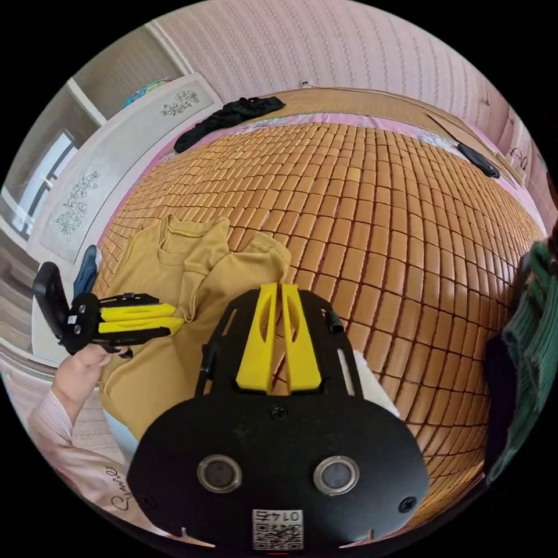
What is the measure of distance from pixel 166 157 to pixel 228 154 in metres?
0.694

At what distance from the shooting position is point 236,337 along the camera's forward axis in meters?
0.077

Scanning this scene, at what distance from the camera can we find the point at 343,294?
16.1cm

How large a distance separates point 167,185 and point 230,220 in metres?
0.415

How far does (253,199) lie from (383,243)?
0.677 feet

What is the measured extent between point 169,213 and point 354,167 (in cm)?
41.4

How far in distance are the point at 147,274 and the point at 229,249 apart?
201 mm

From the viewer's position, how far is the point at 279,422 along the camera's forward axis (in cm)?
4.0

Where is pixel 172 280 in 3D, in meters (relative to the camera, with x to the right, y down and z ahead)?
(-0.178, -0.007, 0.235)

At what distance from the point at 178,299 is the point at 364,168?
1.207 ft

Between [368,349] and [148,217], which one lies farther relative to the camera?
[148,217]

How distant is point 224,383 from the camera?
0.184 feet

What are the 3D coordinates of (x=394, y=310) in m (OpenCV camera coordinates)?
(0.115, 0.026, 0.140)

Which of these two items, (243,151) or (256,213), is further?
(243,151)

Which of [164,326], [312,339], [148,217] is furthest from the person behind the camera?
[148,217]

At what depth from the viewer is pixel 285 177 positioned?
246mm

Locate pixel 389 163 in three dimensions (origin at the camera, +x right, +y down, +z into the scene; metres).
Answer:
(0.195, -0.217, 0.203)

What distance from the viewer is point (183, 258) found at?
24.5 cm

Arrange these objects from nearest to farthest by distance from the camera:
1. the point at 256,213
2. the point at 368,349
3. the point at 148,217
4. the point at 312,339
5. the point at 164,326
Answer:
the point at 312,339
the point at 368,349
the point at 164,326
the point at 256,213
the point at 148,217

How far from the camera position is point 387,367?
0.124 m

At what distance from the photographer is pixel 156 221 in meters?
0.334

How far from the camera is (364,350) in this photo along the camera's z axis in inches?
5.37
